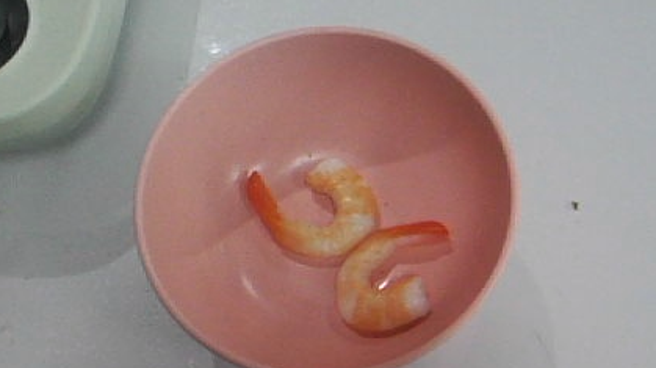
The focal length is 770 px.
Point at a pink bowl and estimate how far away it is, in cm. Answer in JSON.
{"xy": [302, 97], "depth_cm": 30.9}
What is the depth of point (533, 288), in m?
0.315
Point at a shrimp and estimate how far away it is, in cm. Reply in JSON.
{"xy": [337, 180], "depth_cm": 32.1}
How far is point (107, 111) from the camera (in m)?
0.354
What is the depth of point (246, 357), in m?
0.254
